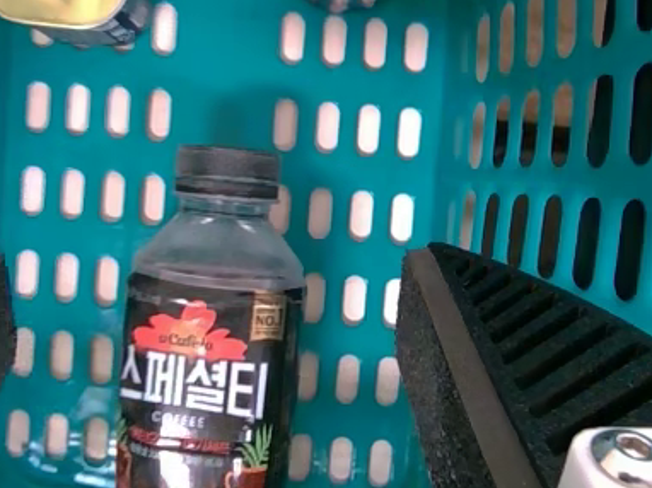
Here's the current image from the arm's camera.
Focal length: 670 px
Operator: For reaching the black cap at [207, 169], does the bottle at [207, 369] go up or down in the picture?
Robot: up
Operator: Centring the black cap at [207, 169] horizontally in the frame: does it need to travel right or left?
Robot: right
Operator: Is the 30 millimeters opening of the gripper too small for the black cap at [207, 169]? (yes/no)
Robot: no
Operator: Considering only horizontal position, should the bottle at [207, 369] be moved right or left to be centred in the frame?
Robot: right
